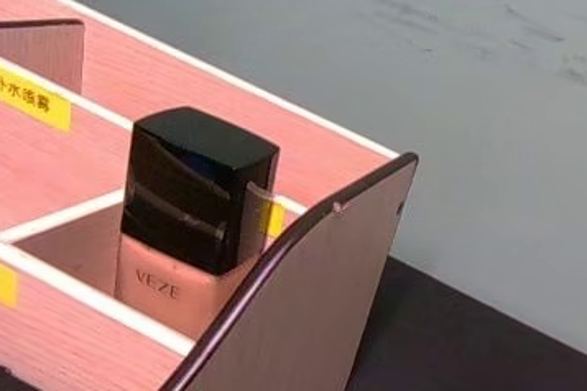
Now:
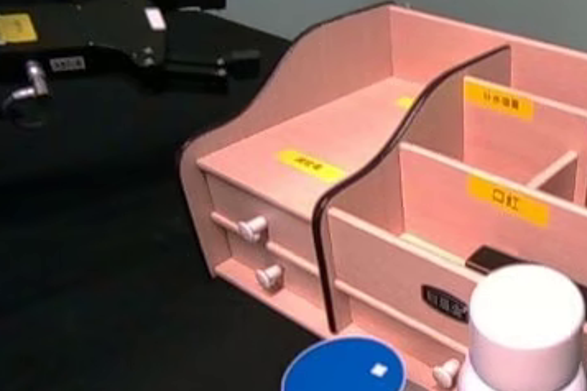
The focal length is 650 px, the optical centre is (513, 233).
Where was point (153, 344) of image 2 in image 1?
out of view
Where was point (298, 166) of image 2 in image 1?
out of view
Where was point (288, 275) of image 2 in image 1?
out of view
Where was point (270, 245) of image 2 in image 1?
out of view
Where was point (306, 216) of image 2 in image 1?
out of view
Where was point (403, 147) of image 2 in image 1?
out of view
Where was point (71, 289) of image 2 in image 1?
out of view
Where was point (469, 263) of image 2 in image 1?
out of view
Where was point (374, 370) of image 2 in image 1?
out of view
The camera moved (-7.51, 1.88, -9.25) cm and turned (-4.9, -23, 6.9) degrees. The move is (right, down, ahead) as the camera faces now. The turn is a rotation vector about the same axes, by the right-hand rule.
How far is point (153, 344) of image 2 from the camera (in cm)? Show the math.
Match in image 1: out of view, so can't triangulate
Depth by eye ~ 36.7 cm
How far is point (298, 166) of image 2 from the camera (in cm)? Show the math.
Match in image 1: out of view, so can't triangulate
Depth by eye ~ 37.8 cm
